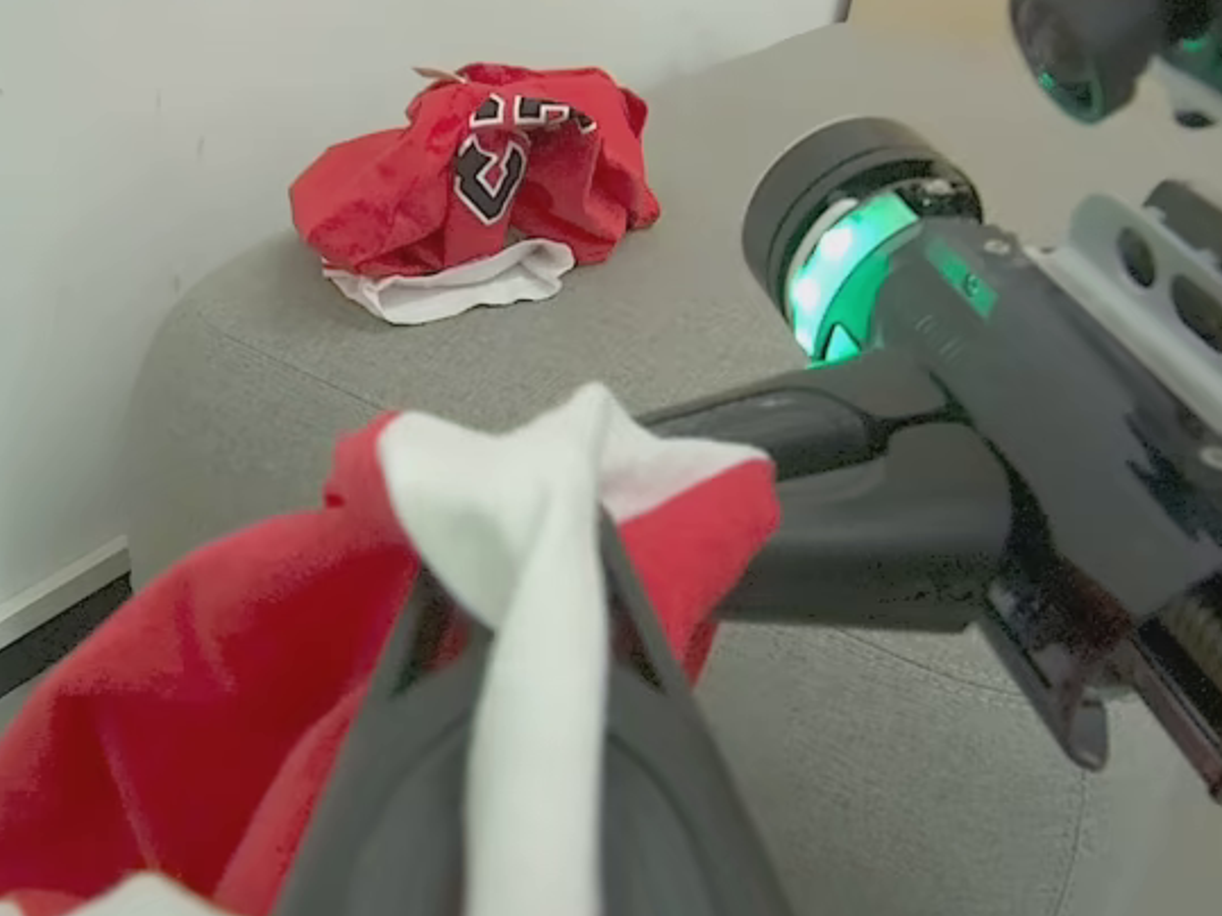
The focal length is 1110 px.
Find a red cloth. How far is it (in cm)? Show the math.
Location: (508, 157)
Edge pixels: (465, 67), (478, 257)
Span in pixels = √((478 - 465)² + (257 - 67)²) = 190 px
Actual span ≈ 9.8 cm
Distance = focal length · actual span / span in pixels = 1110 · 9.8 / 190 = 57.3 cm
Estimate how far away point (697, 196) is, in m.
0.705
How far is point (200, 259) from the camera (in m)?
0.806
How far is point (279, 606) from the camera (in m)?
0.100
